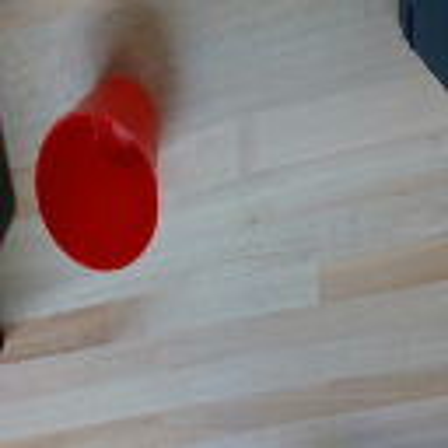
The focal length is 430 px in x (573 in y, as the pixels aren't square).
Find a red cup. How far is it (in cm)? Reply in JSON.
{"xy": [96, 190], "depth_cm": 32.3}
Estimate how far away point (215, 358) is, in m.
0.423
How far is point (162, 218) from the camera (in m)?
0.368
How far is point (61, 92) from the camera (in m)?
0.331
